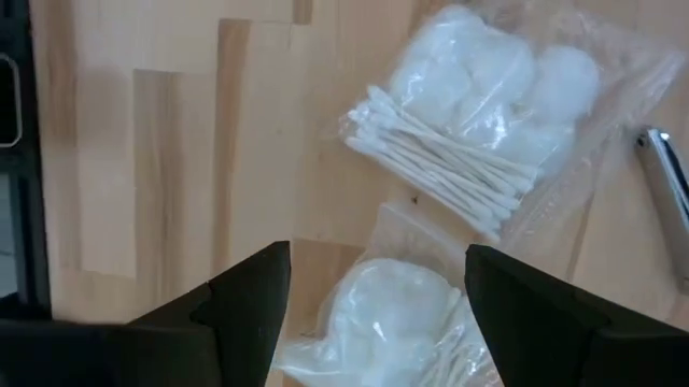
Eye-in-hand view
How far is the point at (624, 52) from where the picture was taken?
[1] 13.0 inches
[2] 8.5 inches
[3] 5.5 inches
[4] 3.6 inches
[3]
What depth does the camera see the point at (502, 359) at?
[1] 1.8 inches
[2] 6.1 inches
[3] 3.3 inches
[3]
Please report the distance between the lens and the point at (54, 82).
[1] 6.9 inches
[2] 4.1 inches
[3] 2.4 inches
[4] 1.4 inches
[1]
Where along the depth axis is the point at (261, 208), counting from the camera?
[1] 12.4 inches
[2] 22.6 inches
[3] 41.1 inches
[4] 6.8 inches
[4]
